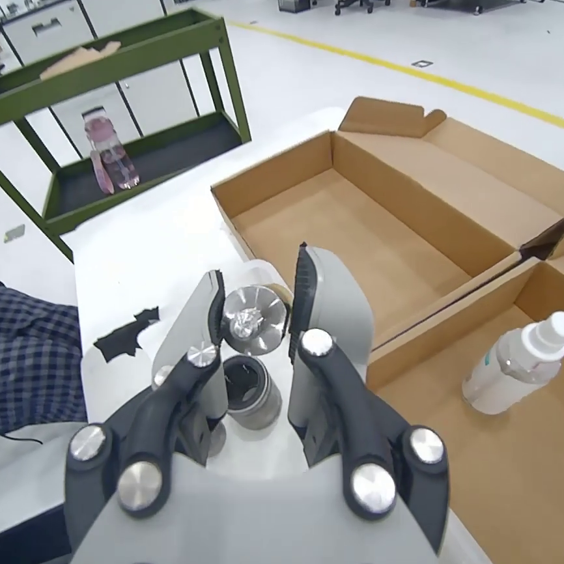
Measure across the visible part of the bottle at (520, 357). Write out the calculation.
True size ≈ 4.1 cm
Opposite edges: (505, 333), (539, 387)
Size in pixels = sqrt((539 - 505)^2 + (387 - 333)^2) = 64 px
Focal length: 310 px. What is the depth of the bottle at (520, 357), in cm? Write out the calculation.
Distance = focal length * true size / size in pixels = 310 * 4.1 / 64 = 19.9 cm
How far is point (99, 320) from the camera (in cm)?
43.5
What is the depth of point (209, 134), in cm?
113.4
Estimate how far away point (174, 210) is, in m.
0.556
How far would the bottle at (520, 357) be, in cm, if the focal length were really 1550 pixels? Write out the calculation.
Distance = focal length * true size / size in pixels = 1550 * 4.1 / 64 = 99.3 cm
